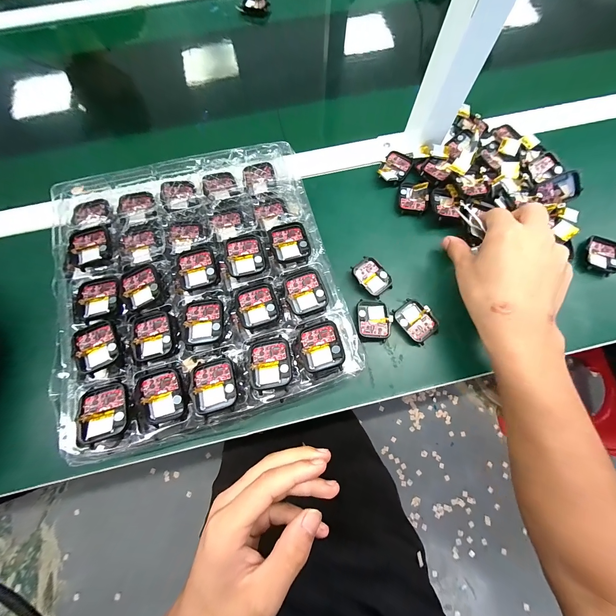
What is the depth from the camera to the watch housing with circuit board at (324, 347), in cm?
23.9
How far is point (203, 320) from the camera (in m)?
0.243
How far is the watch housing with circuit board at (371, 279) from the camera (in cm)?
31.1
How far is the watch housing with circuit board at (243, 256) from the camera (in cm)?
27.1
